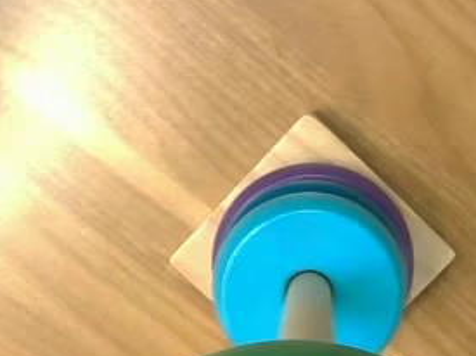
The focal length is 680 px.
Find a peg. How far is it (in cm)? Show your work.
Position in the image: (307, 310)
Edges: (284, 306), (333, 306)
Size in the image = 333 - 284 = 49 px
Real size: about 1.3 cm
Depth = focal length * real size / size in the image = 680 * 1.3 / 49 = 18.0 cm
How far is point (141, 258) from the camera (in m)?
0.29
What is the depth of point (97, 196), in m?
0.29
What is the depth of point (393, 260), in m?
0.21
